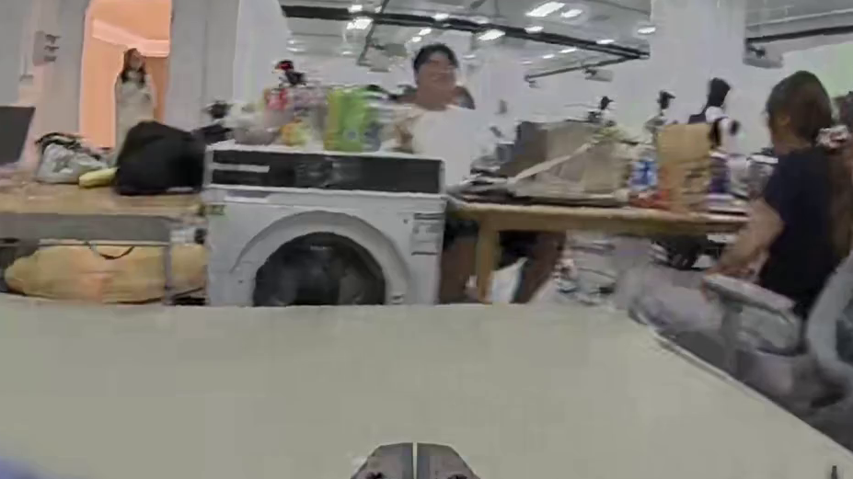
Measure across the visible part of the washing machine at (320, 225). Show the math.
True size ≈ 57.9 cm
Edges: (205, 223), (442, 228)
Size in pixels = √((442 − 205)² + (228 − 223)²) = 237 px
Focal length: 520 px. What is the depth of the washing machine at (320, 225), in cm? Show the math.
Distance = focal length × true size / size in pixels = 520 × 57.9 / 237 = 127.0 cm
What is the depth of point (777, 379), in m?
1.03
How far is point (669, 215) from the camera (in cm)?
134.6
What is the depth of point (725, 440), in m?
0.54
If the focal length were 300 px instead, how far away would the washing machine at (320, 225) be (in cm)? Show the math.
Distance = focal length × true size / size in pixels = 300 × 57.9 / 237 = 73.3 cm
